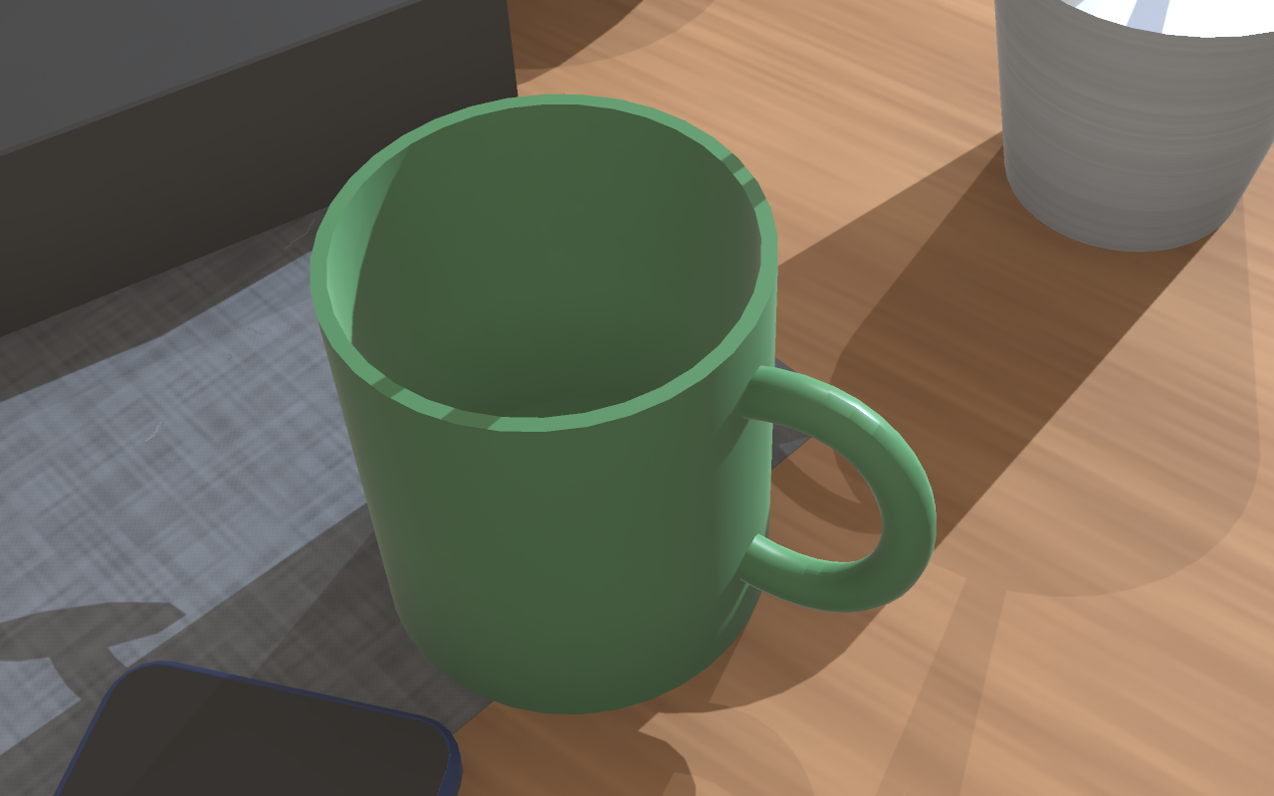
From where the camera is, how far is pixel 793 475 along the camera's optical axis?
1.295 ft

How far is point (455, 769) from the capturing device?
1.125 feet

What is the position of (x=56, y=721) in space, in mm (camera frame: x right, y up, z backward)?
(-120, -67, -361)

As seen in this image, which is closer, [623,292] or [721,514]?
[721,514]

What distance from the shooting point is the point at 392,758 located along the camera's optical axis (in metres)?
0.34

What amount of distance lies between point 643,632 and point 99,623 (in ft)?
0.40

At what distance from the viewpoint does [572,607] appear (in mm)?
327

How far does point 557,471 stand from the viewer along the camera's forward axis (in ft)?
0.96

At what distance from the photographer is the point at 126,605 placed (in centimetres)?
37.9

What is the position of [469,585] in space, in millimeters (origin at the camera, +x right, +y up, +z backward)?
(-31, -35, -327)

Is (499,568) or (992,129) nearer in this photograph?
(499,568)

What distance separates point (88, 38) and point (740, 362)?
0.681ft

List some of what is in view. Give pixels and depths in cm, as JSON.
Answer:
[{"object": "mug", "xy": [569, 316], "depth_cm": 38.4}]

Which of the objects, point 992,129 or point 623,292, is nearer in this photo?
point 623,292

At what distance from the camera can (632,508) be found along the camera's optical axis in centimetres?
30.7

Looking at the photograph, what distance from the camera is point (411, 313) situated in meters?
0.36

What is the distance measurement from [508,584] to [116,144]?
16.1 cm

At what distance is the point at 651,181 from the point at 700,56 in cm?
15.3
